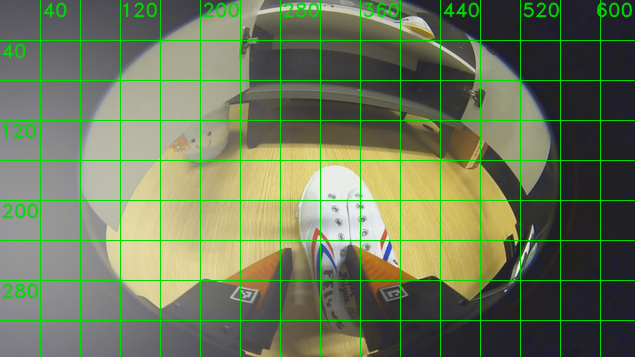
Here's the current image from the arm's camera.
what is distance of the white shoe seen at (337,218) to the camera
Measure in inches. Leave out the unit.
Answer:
5.9
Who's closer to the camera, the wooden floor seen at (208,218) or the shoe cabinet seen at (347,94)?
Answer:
wooden floor
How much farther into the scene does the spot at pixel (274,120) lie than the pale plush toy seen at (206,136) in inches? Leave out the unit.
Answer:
6.3
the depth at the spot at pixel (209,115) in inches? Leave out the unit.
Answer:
7.8
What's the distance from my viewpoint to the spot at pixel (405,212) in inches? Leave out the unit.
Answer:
8.3
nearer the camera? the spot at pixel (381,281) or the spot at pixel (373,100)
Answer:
spot at pixel (381,281)
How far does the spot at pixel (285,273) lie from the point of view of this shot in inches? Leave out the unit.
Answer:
4.1
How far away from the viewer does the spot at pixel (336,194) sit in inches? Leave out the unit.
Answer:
6.7
